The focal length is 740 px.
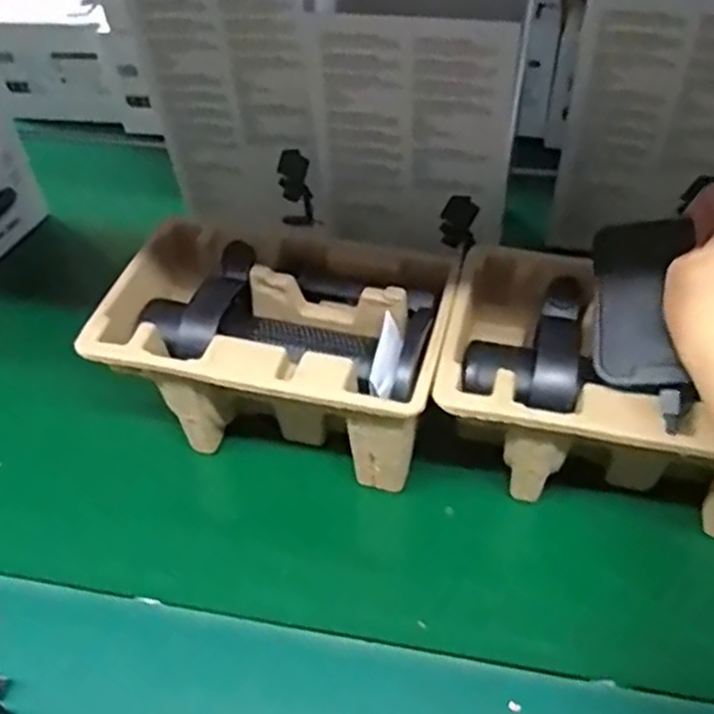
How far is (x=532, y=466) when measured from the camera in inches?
18.38

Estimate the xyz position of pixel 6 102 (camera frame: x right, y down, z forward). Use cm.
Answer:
(-39.7, -28.8, 83.9)

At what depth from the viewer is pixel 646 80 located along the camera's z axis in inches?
21.54

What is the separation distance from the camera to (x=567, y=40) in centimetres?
70.5

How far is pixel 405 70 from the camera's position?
523mm

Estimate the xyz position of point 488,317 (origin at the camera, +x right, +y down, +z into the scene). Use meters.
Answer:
(0.093, -0.028, 0.524)

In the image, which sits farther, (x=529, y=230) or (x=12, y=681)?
(x=529, y=230)

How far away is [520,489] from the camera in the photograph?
1.628ft

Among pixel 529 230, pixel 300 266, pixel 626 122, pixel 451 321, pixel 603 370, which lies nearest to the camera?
pixel 603 370

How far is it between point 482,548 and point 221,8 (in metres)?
0.440

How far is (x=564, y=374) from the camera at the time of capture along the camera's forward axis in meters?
0.451

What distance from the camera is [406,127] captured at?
555 millimetres

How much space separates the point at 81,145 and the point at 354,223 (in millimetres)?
397

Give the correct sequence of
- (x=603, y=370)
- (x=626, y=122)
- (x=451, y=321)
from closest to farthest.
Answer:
1. (x=603, y=370)
2. (x=451, y=321)
3. (x=626, y=122)

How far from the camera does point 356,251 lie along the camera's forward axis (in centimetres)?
52.4

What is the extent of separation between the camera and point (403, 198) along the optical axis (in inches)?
23.55

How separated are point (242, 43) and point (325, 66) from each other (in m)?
0.092

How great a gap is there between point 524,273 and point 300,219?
260 millimetres

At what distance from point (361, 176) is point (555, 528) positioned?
1.002 ft

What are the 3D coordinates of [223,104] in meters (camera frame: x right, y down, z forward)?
(-0.113, -0.213, 0.625)

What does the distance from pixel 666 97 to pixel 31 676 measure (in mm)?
585

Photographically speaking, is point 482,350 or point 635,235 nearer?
point 635,235

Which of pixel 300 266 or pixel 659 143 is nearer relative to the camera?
pixel 300 266
